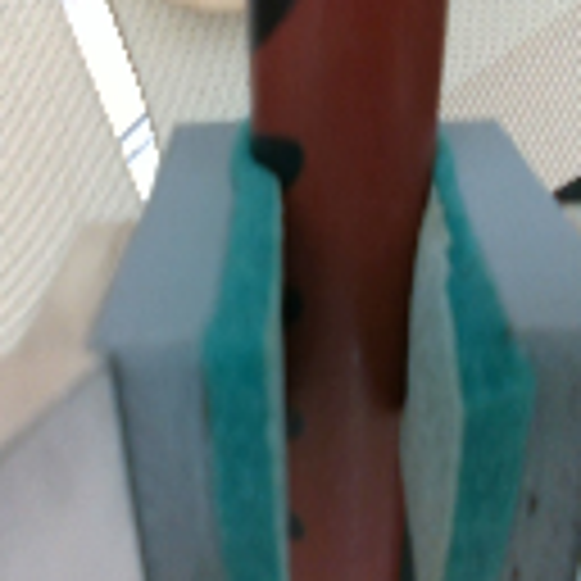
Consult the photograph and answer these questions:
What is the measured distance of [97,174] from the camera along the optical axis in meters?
0.200

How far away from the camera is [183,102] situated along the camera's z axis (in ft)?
0.647

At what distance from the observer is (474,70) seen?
194 millimetres

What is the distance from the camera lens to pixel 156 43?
7.57 inches

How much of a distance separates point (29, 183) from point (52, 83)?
2.8cm

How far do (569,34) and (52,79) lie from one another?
0.587ft

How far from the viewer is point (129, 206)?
0.669 ft

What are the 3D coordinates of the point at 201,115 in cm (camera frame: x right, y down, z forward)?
(-3.2, -4.8, 19.8)

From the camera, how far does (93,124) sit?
196mm

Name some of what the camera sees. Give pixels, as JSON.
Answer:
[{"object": "sausage", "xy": [347, 274]}]

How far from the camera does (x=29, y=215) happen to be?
203 millimetres

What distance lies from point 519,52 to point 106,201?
15.1 centimetres

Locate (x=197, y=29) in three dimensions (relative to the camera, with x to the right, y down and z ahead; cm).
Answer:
(-3.2, -6.9, 19.1)

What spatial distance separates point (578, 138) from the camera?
0.649 feet

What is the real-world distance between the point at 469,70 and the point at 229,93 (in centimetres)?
8.4
